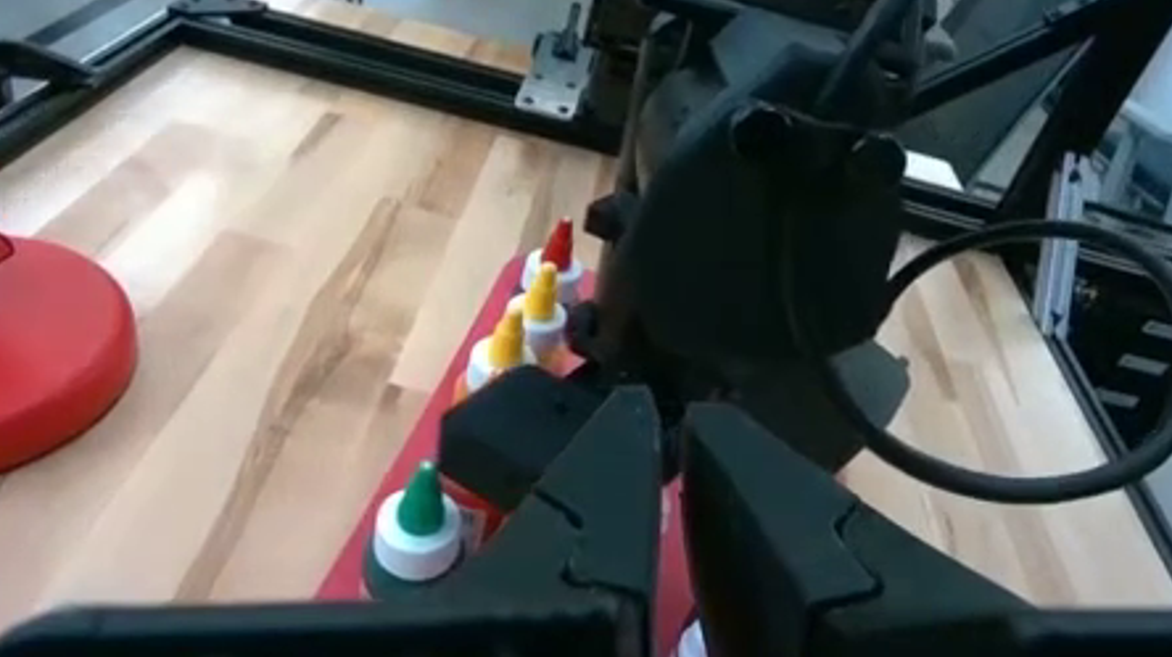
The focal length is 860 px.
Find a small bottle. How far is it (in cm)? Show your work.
Location: (415, 550)
Edge pixels: (376, 530), (460, 530)
Size in the image = 460 - 376 = 84 px
Actual size ≈ 2.7 cm
Distance from the camera = focal length × actual size / size in the image = 860 × 2.7 / 84 = 27.6 cm
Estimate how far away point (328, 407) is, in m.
0.43
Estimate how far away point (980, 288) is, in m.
0.70
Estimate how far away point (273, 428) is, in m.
0.41
